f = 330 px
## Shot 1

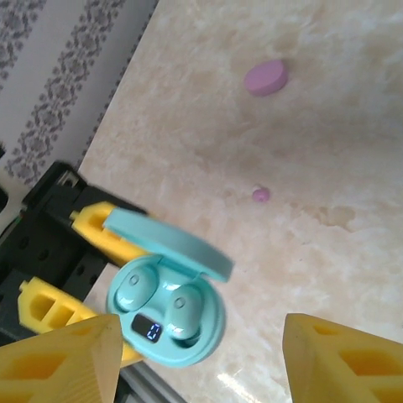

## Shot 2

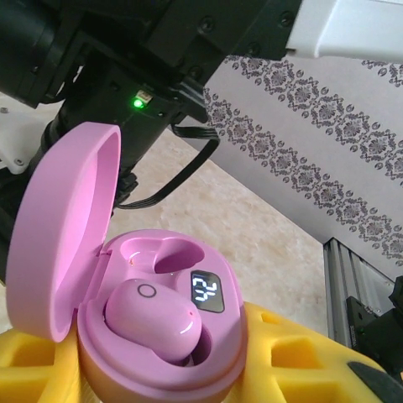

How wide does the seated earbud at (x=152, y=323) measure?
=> ~1.4 cm
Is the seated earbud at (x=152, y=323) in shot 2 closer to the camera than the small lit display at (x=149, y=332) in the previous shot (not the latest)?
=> yep
